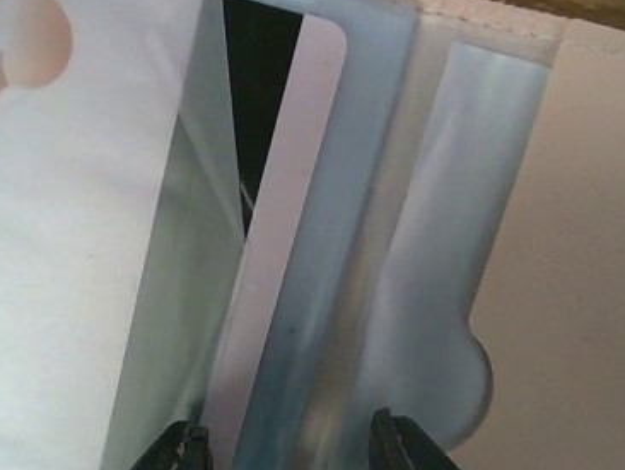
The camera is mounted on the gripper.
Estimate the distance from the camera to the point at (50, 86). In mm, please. 86 mm
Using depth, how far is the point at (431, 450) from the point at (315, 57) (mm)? 50 mm
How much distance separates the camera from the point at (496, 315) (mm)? 93 mm
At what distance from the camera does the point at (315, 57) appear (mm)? 84 mm
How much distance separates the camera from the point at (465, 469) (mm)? 98 mm
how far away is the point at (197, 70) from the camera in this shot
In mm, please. 84 mm
